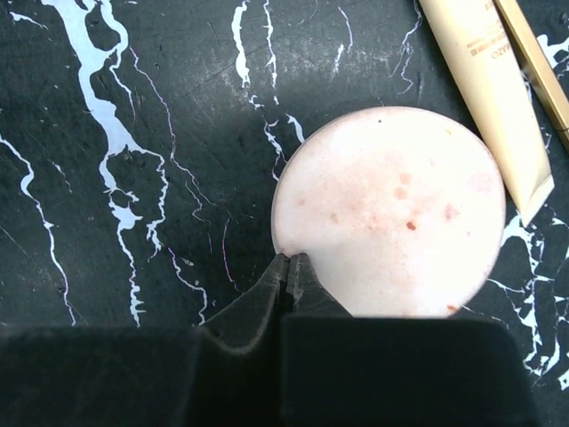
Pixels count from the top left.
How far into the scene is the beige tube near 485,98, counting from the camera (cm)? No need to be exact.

Roughly 13 cm.

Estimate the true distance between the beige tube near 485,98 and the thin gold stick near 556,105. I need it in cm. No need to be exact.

Estimated: 3 cm.

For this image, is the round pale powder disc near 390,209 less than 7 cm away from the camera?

Nope

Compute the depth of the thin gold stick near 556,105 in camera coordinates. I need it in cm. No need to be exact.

I'd estimate 14 cm.

